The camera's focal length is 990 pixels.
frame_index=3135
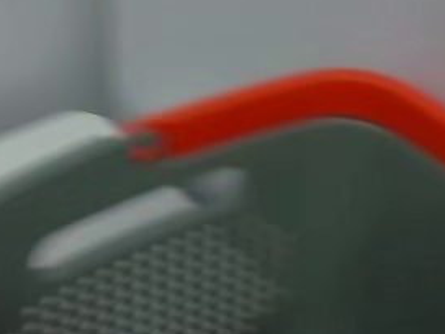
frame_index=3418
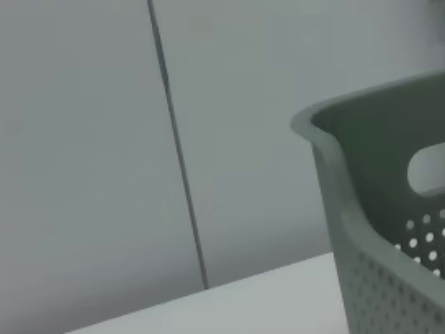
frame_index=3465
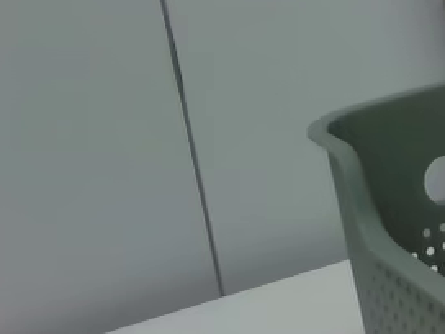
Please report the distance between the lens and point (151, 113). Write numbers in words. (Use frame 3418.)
eighty centimetres
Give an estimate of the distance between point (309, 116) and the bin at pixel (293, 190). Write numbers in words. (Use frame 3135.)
four centimetres
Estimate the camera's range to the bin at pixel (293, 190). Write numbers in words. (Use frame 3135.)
fifty-two centimetres
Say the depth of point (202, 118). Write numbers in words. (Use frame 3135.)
forty-seven centimetres
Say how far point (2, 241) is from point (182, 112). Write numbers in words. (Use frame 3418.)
eighteen centimetres
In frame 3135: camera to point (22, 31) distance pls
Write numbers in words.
seventy-seven centimetres
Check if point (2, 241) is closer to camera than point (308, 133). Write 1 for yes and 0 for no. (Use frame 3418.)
0
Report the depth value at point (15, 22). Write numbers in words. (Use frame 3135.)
seventy-six centimetres
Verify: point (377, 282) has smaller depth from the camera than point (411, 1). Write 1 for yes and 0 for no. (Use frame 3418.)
1
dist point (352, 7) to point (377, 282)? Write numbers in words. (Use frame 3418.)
forty-five centimetres
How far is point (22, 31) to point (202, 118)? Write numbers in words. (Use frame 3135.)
thirty-four centimetres
